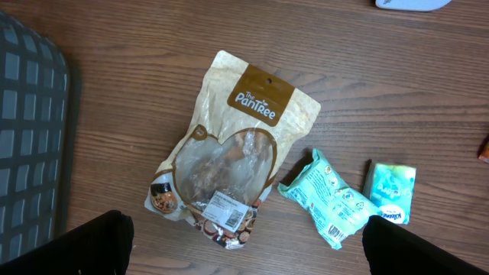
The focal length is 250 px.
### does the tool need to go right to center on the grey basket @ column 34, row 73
no

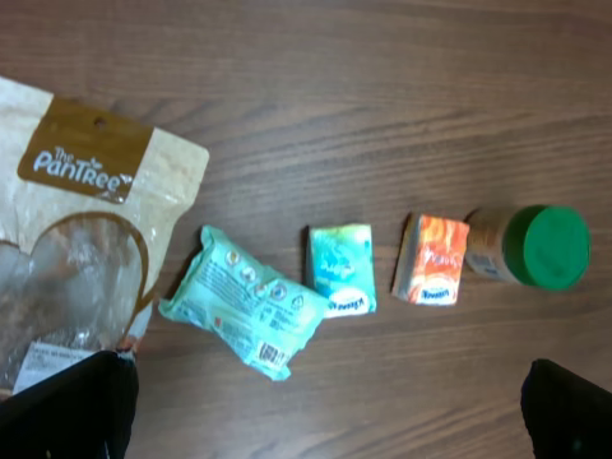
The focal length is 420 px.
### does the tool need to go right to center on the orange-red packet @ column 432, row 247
yes

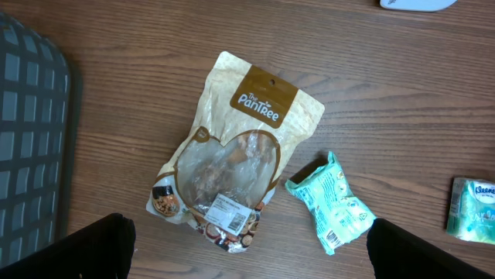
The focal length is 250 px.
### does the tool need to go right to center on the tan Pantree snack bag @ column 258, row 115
yes

